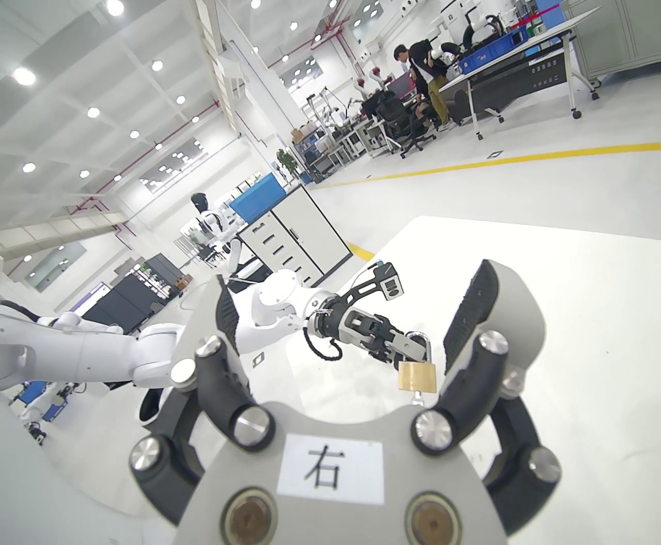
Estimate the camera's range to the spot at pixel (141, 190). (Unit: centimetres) 565.8 centimetres or so.
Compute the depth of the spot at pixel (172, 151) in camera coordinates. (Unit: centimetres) I'd say 584.2 centimetres.
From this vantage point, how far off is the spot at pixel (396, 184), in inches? Looks like 136.5 inches.
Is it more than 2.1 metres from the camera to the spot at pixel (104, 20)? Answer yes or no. yes
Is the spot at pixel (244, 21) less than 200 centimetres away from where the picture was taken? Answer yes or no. no
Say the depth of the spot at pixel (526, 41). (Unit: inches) I'd estimate 81.8 inches.
